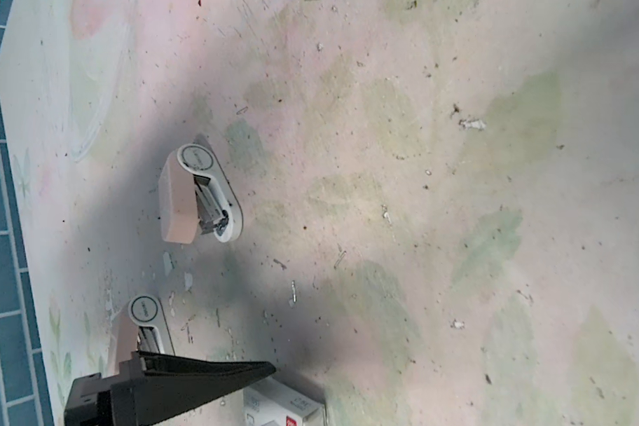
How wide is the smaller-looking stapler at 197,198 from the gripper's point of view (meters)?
0.044m
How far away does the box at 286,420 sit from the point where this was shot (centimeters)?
26.6cm
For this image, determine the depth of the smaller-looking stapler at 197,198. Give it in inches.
12.0in
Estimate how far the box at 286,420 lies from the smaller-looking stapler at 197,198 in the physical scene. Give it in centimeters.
13.8cm
